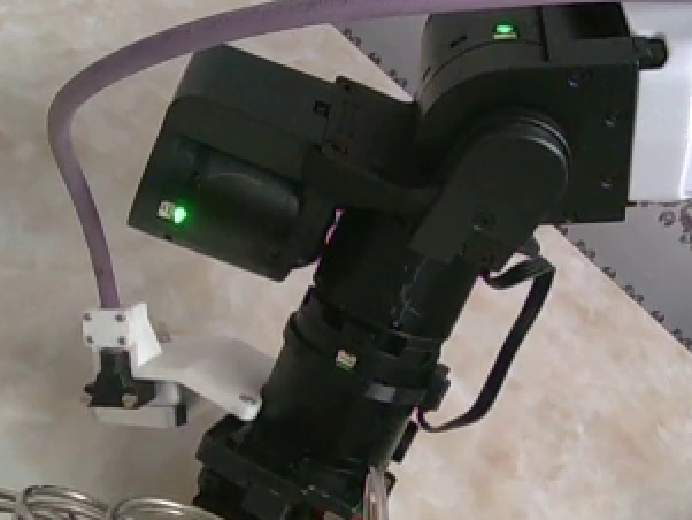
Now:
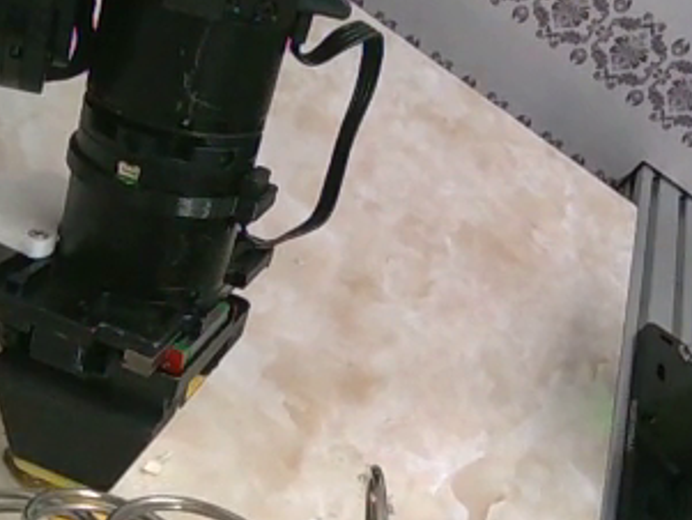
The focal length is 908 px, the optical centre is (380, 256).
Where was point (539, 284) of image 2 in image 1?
[660, 481]
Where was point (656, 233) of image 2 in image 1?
out of view
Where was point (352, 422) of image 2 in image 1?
out of view
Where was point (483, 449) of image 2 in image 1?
out of view
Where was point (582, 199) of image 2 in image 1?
out of view
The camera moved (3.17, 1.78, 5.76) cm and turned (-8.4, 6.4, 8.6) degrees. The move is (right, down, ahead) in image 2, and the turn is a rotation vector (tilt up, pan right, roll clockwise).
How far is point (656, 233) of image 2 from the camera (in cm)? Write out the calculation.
Match in image 1: out of view, so can't triangulate
Depth: about 71.8 cm
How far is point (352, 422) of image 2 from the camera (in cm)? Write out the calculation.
Match in image 1: out of view, so can't triangulate
Depth: about 43.8 cm
